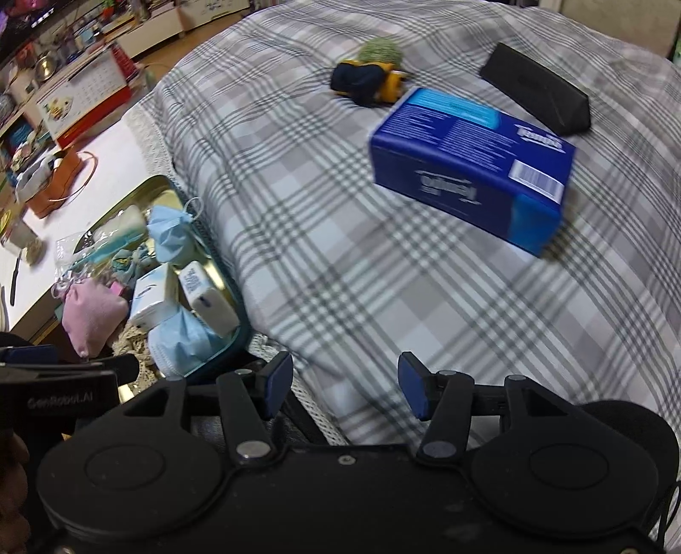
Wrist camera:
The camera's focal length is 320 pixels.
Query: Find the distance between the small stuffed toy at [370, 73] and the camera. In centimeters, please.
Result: 29.5 centimeters
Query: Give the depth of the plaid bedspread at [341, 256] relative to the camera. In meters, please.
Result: 0.253 meters
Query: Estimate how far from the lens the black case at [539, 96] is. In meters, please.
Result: 0.285 meters
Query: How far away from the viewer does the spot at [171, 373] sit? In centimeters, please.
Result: 25.8 centimeters
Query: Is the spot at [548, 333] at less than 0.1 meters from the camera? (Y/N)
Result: N
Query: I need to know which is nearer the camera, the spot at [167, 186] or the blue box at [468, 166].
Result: The blue box at [468, 166]
